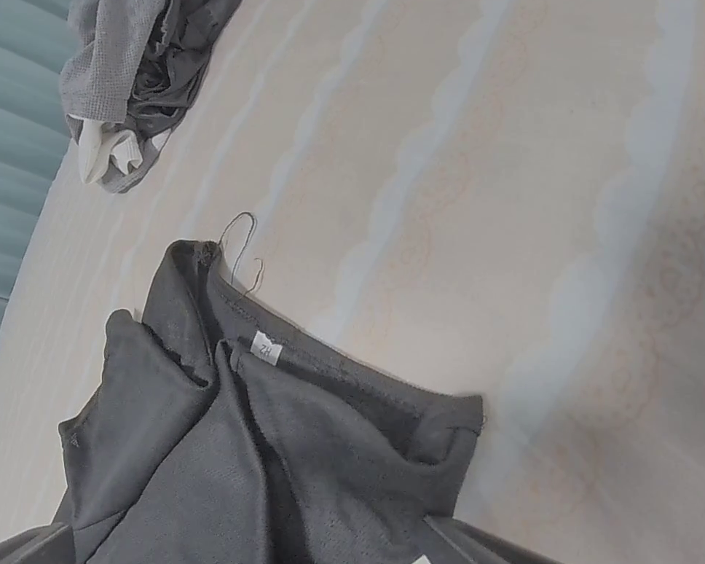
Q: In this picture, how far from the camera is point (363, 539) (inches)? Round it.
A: Approximately 4 in
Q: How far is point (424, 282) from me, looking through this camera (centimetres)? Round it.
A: Approximately 13 cm
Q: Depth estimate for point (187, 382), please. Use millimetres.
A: Approximately 169 mm
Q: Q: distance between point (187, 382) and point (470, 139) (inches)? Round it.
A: Approximately 6 in
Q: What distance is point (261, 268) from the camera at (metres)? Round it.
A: Approximately 0.19 m
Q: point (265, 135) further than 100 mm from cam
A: Yes
